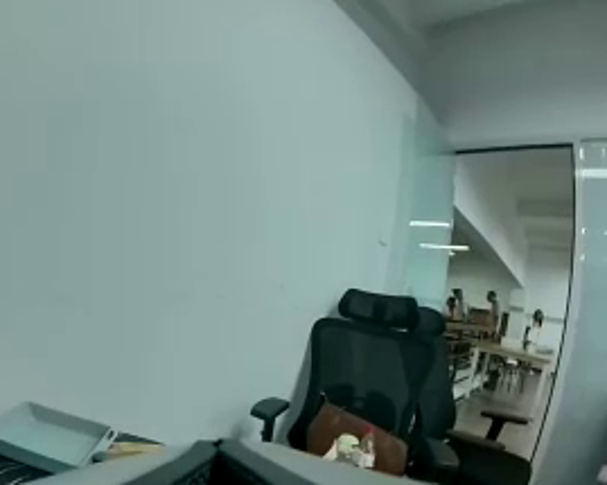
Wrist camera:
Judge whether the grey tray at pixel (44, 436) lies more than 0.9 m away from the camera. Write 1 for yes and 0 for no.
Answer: 0
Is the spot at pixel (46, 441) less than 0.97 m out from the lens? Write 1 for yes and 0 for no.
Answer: 1
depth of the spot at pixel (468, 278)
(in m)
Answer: 5.280 m
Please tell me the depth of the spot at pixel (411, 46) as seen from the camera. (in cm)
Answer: 280.2 cm
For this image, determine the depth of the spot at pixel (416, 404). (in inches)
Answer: 52.8 in
